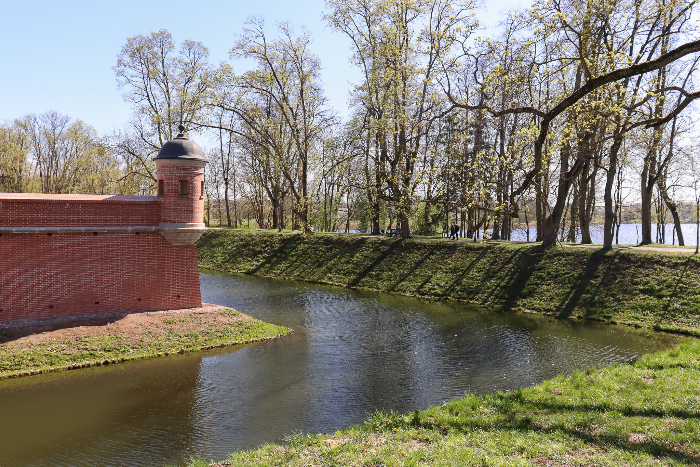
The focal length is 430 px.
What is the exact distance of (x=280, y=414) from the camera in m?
8.80

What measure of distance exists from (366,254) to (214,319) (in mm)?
15421

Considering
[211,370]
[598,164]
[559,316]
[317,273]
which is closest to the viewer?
[211,370]

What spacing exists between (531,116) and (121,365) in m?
29.0

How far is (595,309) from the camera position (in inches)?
708

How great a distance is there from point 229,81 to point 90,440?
26257 millimetres

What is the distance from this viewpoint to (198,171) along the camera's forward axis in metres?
15.2

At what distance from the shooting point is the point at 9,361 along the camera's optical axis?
10.5m

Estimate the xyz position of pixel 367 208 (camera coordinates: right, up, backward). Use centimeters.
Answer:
(127, 180, -3100)

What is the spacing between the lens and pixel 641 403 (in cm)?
734

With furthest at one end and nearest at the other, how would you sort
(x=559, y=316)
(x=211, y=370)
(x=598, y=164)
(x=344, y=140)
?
(x=344, y=140), (x=598, y=164), (x=559, y=316), (x=211, y=370)

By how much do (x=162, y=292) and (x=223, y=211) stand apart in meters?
58.9

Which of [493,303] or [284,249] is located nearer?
[493,303]

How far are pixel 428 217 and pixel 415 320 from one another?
68.1ft

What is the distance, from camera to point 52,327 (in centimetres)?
1213

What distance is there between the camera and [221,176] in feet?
192

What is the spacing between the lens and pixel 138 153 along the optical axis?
43344mm

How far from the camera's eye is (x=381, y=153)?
29.6 m

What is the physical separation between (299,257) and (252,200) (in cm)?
2604

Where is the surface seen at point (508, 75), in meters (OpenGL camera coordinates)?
(3.32, 3.30, -9.01)

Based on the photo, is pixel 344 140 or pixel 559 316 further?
pixel 344 140

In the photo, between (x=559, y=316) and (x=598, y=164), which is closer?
(x=559, y=316)

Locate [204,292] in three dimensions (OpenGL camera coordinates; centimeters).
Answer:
(-766, -308, -2272)
